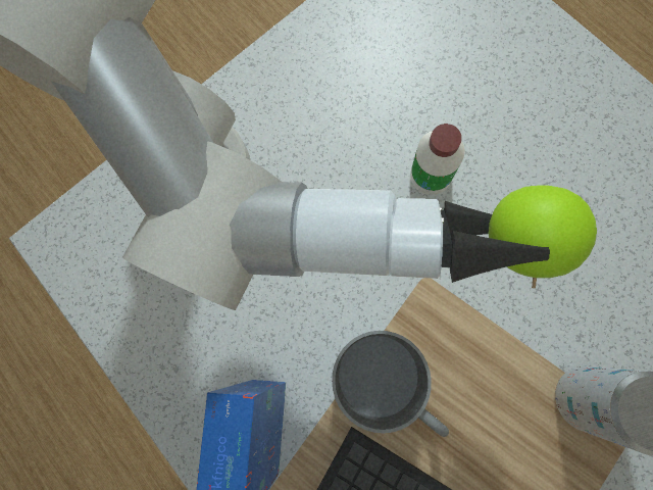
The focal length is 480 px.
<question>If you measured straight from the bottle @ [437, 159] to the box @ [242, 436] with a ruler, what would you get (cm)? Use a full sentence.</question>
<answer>As the crow flies, the bottle @ [437, 159] to the box @ [242, 436] is 31.4 centimetres.</answer>
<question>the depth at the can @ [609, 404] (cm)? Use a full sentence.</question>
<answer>Along the camera's viewing axis, the can @ [609, 404] is 39.2 centimetres out.</answer>
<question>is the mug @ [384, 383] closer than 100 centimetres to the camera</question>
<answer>Yes.</answer>
